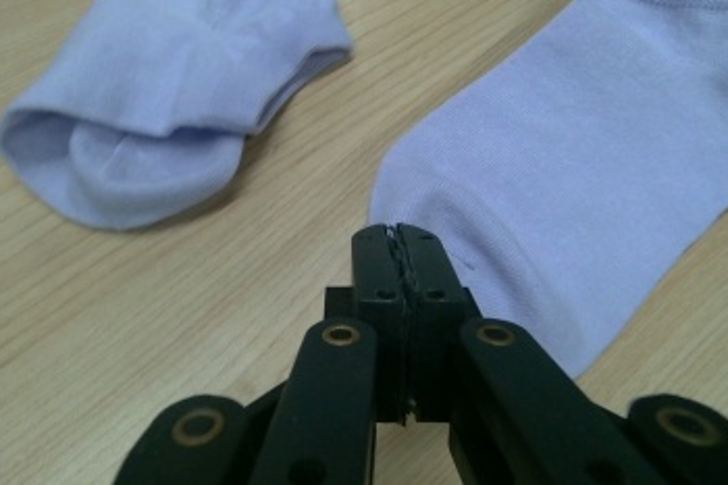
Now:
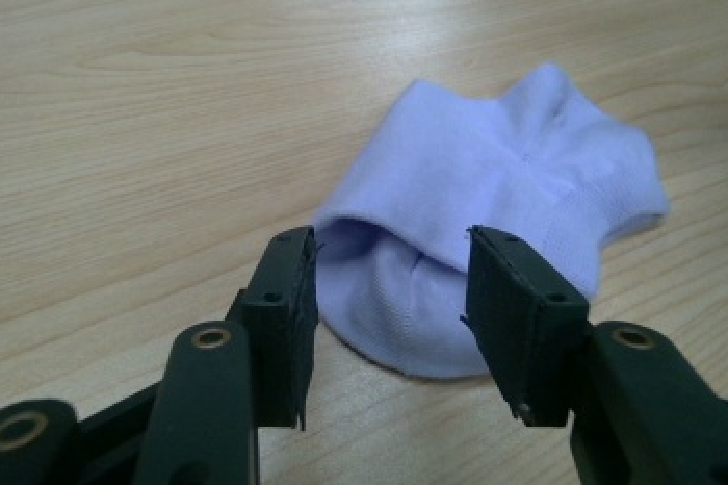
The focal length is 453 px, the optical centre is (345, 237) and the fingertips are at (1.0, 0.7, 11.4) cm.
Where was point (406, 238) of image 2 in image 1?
[87, 119]
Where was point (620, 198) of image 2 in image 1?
[296, 41]
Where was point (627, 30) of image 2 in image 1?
out of view
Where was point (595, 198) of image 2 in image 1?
[277, 47]
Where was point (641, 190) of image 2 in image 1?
[315, 29]
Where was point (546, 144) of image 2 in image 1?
[237, 9]
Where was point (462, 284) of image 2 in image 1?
[169, 147]
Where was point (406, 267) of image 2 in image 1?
[109, 145]
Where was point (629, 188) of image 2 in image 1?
[304, 30]
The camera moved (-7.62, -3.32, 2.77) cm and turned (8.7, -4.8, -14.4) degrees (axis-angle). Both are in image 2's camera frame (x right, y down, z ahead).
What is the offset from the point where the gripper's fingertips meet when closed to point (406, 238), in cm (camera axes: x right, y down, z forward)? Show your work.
In image 1: (87, 119)
Lens distortion: small
Corrected for the turn = (87, 119) rotated by (-8.7, 4.8, 14.4) degrees = (169, 142)
Disparity in x = 169 − 406 = -237 px
Pixels from centre = 169 − 345 = -176 px
Depth = (focal length × move right − pixels from centre × move ahead) ÷ disparity = (453 × (-7.62) − (-176) × 2.77) ÷ (-237) = (-3451.86 − (-487.52)) ÷ (-237) = -2964.34 ÷ (-237) = 12.5 cm
Right of the camera = (x − centre x) × depth ÷ focal length = (406 − 345) × 12.5 ÷ 453 = 1.7 cm
Down from the camera = (y − centre y) × depth ÷ focal length = (238 − 237) × 12.5 ÷ 453 = 0.0 cm
From the fingertips = (right, down, depth) − fingertips = (1.7, 0.0, 12.5) − (1.0, 0.7, 11.4) = (0.7, -0.7, 1.1) cm
Would the fingertips close on that exact spot? maybe
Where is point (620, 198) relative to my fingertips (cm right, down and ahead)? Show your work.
In image 1: (296, 41)
Lens distortion: small
Corrected for the turn = (296, 41) rotated by (-8.7, 4.8, 14.4) degrees = (375, 117)
Disparity in x = 375 − 620 = -245 px
Pixels from centre = 375 − 345 = 30 px
Depth = (focal length × move right − pixels from centre × move ahead) ÷ disparity = (453 × (-7.62) − 30 × 2.77) ÷ (-245) = (-3451.86 − 83.1) ÷ (-245) = -3534.96 ÷ (-245) = 14.4 cm
Right of the camera = (x − centre x) × depth ÷ focal length = (620 − 345) × 14.4 ÷ 453 = 8.7 cm
Down from the camera = (y − centre y) × depth ÷ focal length = (198 − 237) × 14.4 ÷ 453 = -1.2 cm
From the fingertips = (right, down, depth) − fingertips = (8.7, -1.2, 14.4) − (1.0, 0.7, 11.4) = (7.7, -1.9, 3.0) cm
Would the fingertips close on that exact spot? no
